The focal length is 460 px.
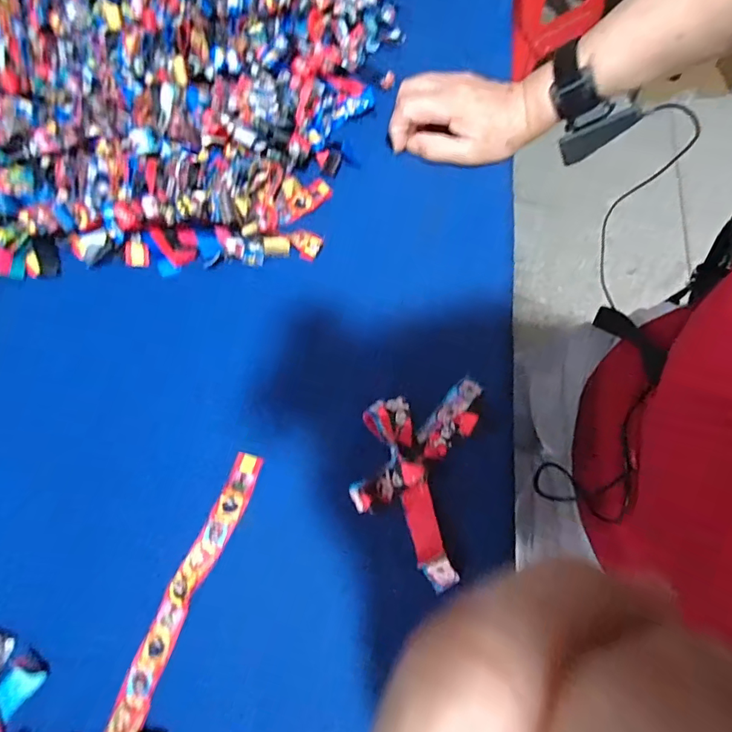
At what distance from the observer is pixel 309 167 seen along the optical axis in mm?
486

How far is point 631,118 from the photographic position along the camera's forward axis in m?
0.433

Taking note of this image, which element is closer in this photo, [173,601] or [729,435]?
[729,435]

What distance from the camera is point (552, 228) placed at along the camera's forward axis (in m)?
1.270

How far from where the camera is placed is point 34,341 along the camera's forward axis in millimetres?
444

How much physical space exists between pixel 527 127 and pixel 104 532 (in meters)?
0.523

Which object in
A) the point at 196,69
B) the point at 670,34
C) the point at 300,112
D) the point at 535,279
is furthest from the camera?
the point at 535,279

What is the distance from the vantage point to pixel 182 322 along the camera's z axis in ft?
1.478

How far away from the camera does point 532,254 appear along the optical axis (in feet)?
4.180

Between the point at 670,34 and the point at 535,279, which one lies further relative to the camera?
the point at 535,279

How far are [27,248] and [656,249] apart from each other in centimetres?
140.7

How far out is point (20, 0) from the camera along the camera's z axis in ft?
2.010

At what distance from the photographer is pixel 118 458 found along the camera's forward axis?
419 millimetres

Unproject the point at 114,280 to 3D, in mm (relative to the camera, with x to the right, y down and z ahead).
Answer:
(-248, -84, 453)

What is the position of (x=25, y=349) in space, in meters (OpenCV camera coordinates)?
(-0.330, -0.016, 0.442)

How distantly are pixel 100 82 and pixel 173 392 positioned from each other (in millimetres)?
381

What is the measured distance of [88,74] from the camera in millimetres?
528

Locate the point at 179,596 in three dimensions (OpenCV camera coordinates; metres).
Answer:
(-0.133, 0.164, 0.324)

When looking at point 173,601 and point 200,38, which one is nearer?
point 173,601

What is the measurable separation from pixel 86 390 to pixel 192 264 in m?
0.158

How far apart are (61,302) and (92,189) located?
4.71 inches

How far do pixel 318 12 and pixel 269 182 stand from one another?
0.262 metres

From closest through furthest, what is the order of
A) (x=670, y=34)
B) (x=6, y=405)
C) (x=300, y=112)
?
(x=670, y=34) → (x=6, y=405) → (x=300, y=112)
